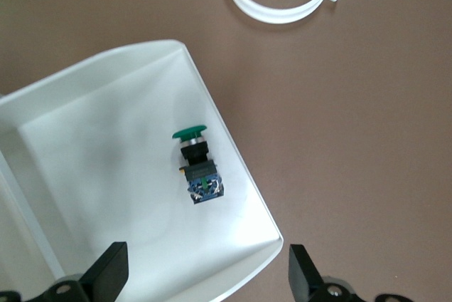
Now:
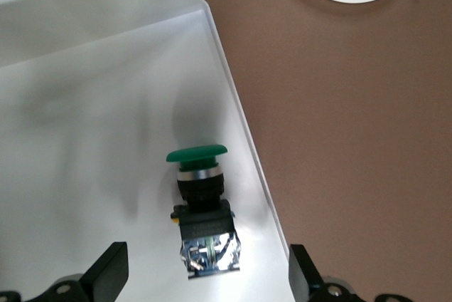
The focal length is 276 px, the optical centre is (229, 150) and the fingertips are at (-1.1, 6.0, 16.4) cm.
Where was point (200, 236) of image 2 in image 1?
[197, 178]
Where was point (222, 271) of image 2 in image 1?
[213, 197]
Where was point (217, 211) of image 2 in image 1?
[205, 162]
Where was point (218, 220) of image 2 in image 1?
[206, 167]
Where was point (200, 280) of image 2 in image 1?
[201, 203]
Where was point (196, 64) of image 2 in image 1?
[182, 81]
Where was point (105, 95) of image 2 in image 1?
[130, 109]
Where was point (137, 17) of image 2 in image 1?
[142, 61]
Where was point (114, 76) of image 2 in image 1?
[134, 97]
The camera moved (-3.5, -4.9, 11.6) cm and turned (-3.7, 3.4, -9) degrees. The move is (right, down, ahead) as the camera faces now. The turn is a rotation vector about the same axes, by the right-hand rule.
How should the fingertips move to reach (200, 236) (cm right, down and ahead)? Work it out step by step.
Same point in image 1: (197, 178)
Lens distortion: small
With the camera's turn undone = (197, 178) rotated by (3.7, -3.4, 9) degrees = (178, 154)
Disparity in y = 154 - 236 = -82 px
Pixels from centre = 154 - 150 = 4 px
Depth = (focal length * move down - pixels from centre * move ahead) / disparity = (276 * (-4.9) - 4 * 11.6) / (-82) = (-1352.4 - 46.4) / (-82) = -1398.8 / (-82) = 17.1 cm
Right of the camera = (x - centre x) * depth / focal length = (200 - 229) * 17.1 / 276 = -1.8 cm
Down from the camera = (y - centre y) * depth / focal length = (236 - 150) * 17.1 / 276 = 5.3 cm
Offset = (right, down, depth) - fingertips = (-1.8, 5.3, 17.1) - (-1.1, 6.0, 16.4) = (-0.7, -0.7, 0.7) cm
If I closed now, would that point be between the fingertips? maybe
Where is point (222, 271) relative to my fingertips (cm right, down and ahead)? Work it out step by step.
Same point in image 1: (213, 197)
Lens distortion: small
With the camera's turn undone = (213, 197) rotated by (3.7, -3.4, 9) degrees = (191, 175)
Disparity in y = 175 - 271 = -96 px
Pixels from centre = 175 - 150 = 25 px
Depth = (focal length * move down - pixels from centre * move ahead) / disparity = (276 * (-4.9) - 25 * 11.6) / (-96) = (-1352.4 - 290) / (-96) = -1642.4 / (-96) = 17.1 cm
Right of the camera = (x - centre x) * depth / focal length = (222 - 229) * 17.1 / 276 = -0.4 cm
Down from the camera = (y - centre y) * depth / focal length = (271 - 150) * 17.1 / 276 = 7.5 cm
Offset = (right, down, depth) - fingertips = (-0.4, 7.5, 17.1) - (-1.1, 6.0, 16.4) = (0.7, 1.5, 0.7) cm
If I closed now, would that point be between the fingertips? maybe
